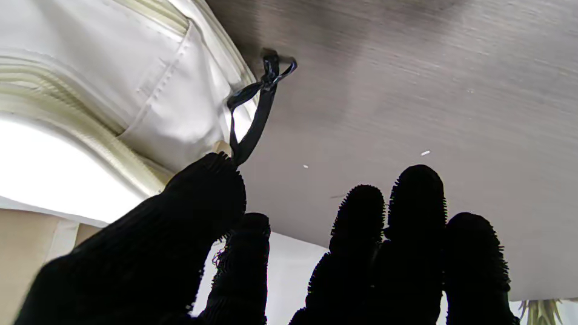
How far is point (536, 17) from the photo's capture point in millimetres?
129

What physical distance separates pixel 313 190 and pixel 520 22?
256 millimetres

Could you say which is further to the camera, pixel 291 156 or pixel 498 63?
pixel 291 156

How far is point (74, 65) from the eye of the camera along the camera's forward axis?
0.131 metres

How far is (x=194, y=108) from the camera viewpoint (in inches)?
6.43

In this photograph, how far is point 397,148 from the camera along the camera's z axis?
0.243 metres

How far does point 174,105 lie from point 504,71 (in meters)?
0.159

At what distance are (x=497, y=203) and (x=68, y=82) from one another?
30.5cm

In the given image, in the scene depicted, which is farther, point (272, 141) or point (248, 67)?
point (272, 141)

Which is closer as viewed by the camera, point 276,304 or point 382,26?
point 382,26

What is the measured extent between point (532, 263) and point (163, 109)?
43.2 centimetres

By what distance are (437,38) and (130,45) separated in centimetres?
13.7

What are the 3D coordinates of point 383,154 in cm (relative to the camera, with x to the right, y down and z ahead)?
(7.4, -0.7, 25.6)

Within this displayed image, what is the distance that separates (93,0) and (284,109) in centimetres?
12.9

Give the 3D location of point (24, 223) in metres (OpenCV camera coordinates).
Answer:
(-0.407, 0.093, 0.521)

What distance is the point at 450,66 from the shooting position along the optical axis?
6.38 inches

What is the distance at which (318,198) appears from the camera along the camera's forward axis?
381 mm

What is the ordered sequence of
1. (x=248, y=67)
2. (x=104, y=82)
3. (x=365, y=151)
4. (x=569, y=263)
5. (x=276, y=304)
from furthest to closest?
1. (x=276, y=304)
2. (x=569, y=263)
3. (x=365, y=151)
4. (x=248, y=67)
5. (x=104, y=82)

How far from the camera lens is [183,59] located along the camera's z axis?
0.153m

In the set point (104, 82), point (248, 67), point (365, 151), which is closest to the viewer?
point (104, 82)

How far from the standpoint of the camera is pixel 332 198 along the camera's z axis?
366 mm

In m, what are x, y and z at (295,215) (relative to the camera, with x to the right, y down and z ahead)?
(0.010, 0.074, 0.460)

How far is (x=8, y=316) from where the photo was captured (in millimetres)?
456
